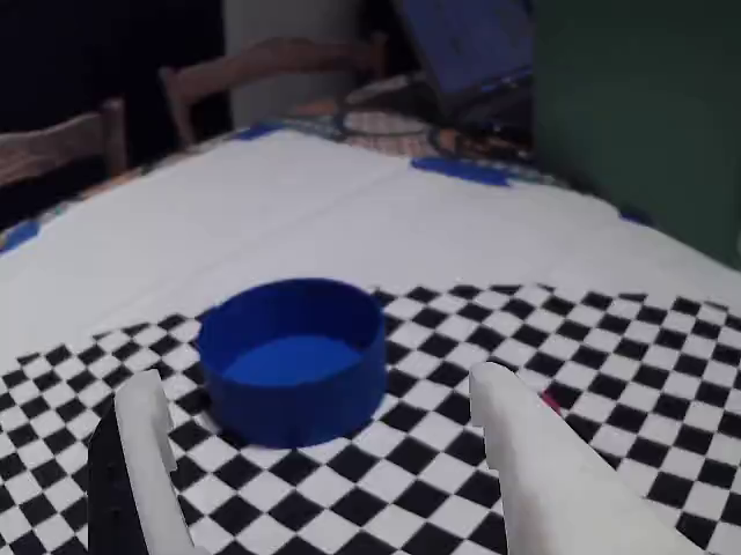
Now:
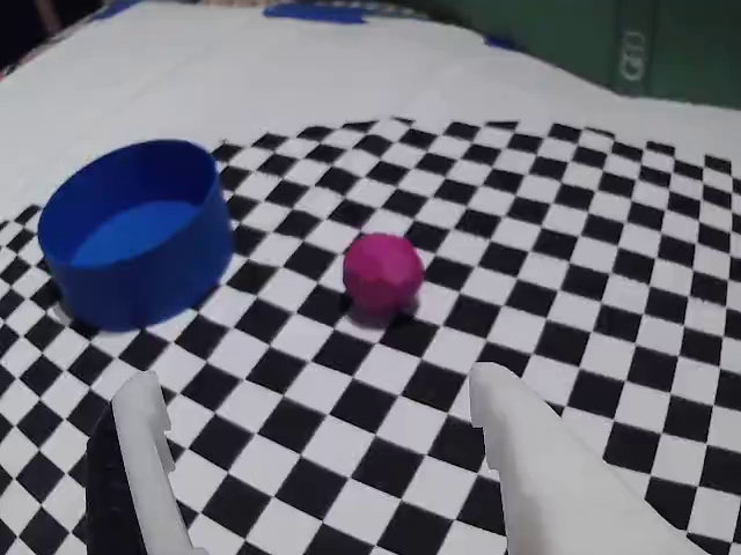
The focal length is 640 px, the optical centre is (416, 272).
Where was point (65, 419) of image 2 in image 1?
[207, 515]
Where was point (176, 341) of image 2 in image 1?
[328, 464]
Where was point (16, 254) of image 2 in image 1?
[160, 357]
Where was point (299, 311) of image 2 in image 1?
[445, 451]
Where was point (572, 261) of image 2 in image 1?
[684, 422]
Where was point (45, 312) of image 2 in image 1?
[191, 417]
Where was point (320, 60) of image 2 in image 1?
[467, 220]
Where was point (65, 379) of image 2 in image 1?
[209, 481]
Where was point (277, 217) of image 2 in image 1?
[428, 366]
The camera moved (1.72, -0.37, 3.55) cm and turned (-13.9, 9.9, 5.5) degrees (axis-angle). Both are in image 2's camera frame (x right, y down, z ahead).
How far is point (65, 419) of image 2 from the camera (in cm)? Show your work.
In image 1: (207, 515)
Lens distortion: too large to triangulate
Depth ≈ 22.5 cm
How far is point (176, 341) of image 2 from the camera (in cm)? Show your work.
In image 1: (328, 464)
Lens distortion: too large to triangulate
Depth ≈ 25.9 cm
